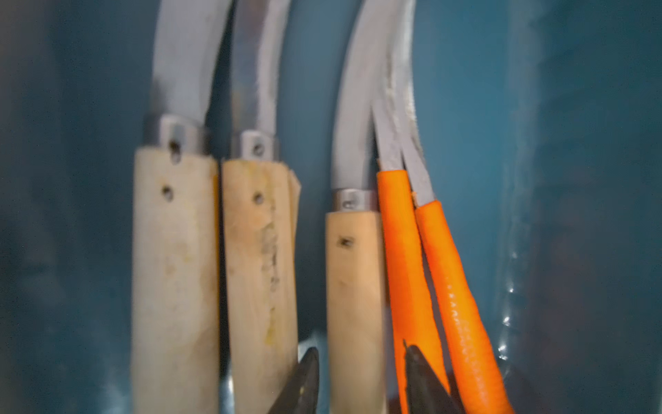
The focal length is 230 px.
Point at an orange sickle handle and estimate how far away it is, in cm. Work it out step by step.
Pixel: (481, 388)
Edge pixels: (442, 317), (476, 306)
Apparent size = sqrt((476 - 442)^2 + (317 - 306)^2) = 36 px
Physical size ≈ 1.9 cm
Distance = focal length * physical size / apparent size = 230 * 1.9 / 36 = 12.1 cm
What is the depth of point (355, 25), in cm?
9.8
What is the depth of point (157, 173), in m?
0.07
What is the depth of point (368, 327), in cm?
9.2
